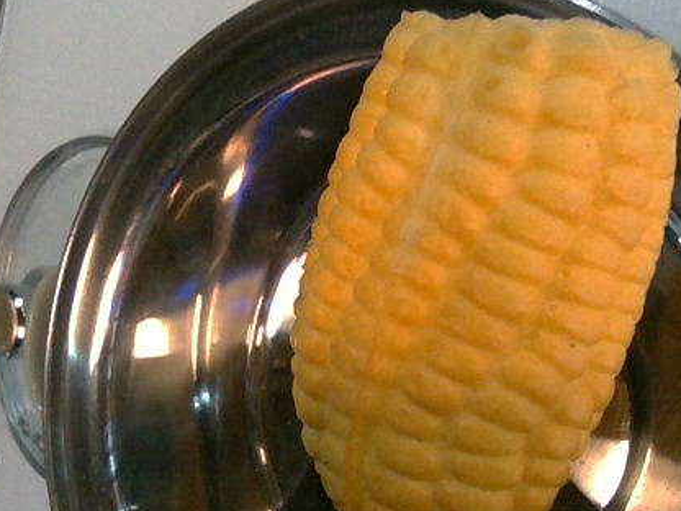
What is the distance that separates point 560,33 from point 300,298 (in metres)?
0.042

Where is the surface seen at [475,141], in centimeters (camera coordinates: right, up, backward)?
(1.4, 1.2, -6.9)

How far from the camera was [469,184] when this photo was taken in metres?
0.068

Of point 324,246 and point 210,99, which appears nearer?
point 324,246

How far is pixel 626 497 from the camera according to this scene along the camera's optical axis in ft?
0.650

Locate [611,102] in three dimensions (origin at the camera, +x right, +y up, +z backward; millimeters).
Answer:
(28, 16, -68)

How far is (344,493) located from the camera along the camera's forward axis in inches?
2.85

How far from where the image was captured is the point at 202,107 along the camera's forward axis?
0.645 feet

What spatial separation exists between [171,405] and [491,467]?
0.200m

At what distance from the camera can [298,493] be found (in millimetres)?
74

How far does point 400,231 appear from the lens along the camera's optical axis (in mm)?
72

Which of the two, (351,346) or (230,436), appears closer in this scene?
(351,346)

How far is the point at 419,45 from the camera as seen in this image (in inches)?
2.96

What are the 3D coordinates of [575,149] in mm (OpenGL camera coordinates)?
(24, 11, -66)

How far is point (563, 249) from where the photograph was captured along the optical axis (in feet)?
0.219

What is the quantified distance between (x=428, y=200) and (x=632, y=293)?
0.024 m

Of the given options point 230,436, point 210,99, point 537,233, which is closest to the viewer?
point 537,233

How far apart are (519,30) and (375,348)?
0.038m

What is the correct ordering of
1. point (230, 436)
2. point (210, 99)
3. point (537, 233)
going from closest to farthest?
point (537, 233), point (210, 99), point (230, 436)

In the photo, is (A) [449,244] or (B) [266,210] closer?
(A) [449,244]

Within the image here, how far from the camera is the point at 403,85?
2.93 inches

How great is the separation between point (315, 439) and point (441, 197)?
0.106ft
